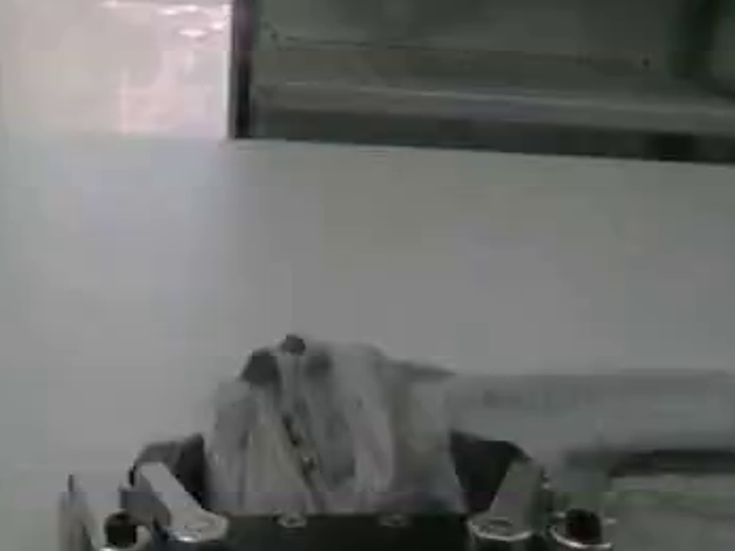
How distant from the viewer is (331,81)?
1121 mm

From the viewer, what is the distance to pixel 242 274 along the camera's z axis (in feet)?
1.12

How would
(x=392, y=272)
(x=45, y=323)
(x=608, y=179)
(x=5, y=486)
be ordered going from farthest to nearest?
(x=608, y=179) → (x=392, y=272) → (x=45, y=323) → (x=5, y=486)

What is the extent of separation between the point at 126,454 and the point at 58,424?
0.03 meters

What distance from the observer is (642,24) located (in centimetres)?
153.8

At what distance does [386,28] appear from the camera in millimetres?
1448

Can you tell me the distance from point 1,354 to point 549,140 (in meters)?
1.46

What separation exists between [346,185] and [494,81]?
33.16 inches

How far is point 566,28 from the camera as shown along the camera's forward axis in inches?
59.66

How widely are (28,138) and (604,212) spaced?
41.8 cm

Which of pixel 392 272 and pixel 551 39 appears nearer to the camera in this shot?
pixel 392 272

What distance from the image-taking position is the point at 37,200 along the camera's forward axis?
39.5cm

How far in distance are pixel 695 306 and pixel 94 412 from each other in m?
0.30

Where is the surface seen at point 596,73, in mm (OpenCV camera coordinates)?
(441, -395, 1423)

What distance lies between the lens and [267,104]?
1.07 metres

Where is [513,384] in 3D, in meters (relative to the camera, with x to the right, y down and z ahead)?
(0.053, 0.041, 0.267)

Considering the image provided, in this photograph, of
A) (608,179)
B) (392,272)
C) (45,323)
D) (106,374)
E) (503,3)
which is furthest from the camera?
(503,3)

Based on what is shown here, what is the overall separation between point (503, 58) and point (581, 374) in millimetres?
1262

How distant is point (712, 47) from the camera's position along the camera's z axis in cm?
150.2

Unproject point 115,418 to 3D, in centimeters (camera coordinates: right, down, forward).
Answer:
(-8.7, 4.9, 23.2)

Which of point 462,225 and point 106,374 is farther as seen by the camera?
point 462,225

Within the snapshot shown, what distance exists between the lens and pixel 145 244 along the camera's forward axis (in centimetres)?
35.9
